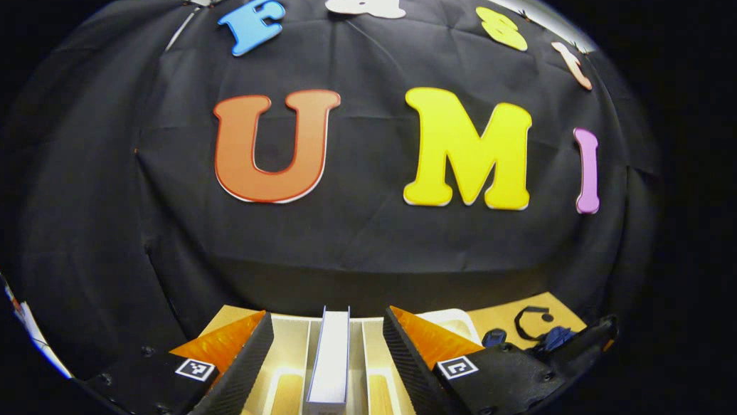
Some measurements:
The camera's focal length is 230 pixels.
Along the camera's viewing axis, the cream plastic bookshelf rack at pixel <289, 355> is 28.0 centimetres out.
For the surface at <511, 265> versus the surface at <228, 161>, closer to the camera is the surface at <228, 161>.
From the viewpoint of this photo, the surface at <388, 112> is 44.7 centimetres away.
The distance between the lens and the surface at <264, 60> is 40.1 centimetres.
